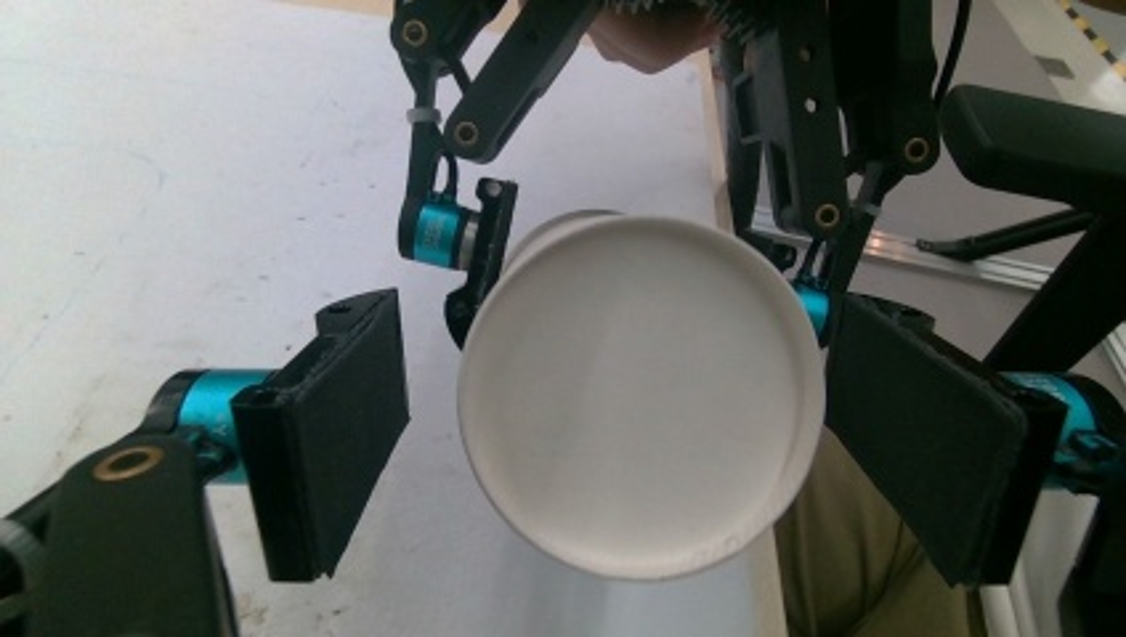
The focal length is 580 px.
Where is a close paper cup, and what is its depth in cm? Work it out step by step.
Pixel: (643, 380)
Opposite edges: (459, 382), (822, 413)
Apparent size = √((822 - 459)² + (413 - 382)²) = 364 px
True size ≈ 5.3 cm
Depth = focal length · true size / apparent size = 580 · 5.3 / 364 = 8.4 cm
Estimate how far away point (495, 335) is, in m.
0.076
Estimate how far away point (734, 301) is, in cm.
7.5
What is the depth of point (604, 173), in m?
0.348
